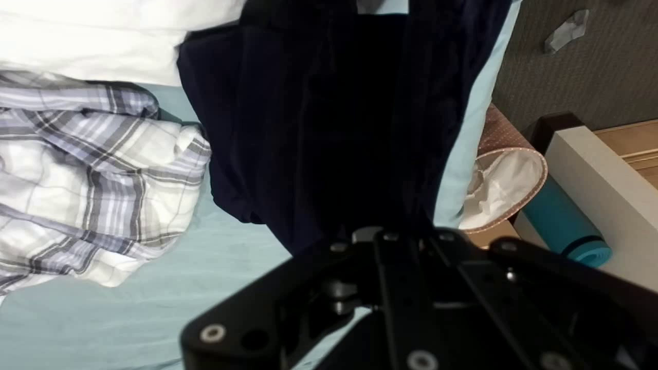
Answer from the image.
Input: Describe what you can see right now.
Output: A black gripper is over a pale blue bed with a dark garment, a plaid cloth and a white cloth on it, and a lined bin and a rolled teal mat are off to the right.
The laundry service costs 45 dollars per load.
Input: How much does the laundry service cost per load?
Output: It costs 45 dollars per load.
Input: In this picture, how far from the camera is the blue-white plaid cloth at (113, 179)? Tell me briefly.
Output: About 39.8 centimetres from the camera.
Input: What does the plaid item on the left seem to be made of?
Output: It seems to be made of woven fabric.
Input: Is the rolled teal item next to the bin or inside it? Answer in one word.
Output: Next
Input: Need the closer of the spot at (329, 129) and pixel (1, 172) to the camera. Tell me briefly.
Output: The spot at (329, 129), it seems.
